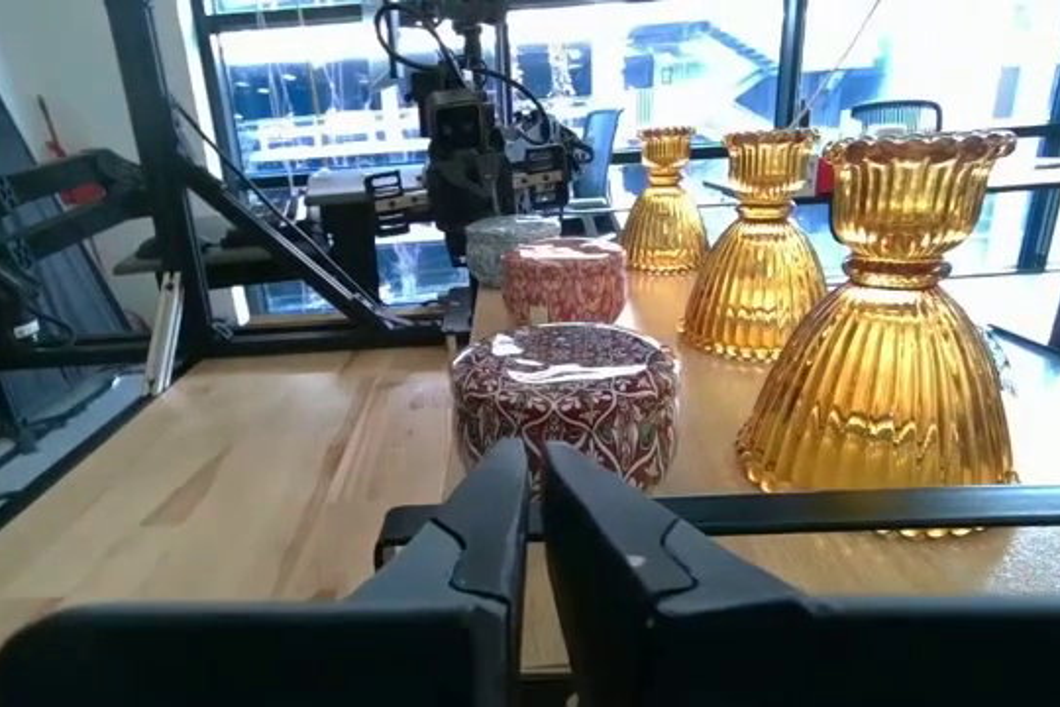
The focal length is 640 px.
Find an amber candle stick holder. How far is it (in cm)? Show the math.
Position in the image: (758, 287)
Edge pixels: (738, 359), (795, 130)
Size in pixels = √((795 − 738)² + (359 − 130)²) = 236 px
Physical size ≈ 9.8 cm
Distance = focal length × physical size ÷ size in pixels = 640 × 9.8 ÷ 236 = 26.6 cm
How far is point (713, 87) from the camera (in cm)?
341.5
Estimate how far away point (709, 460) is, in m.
0.20
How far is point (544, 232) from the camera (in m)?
0.41
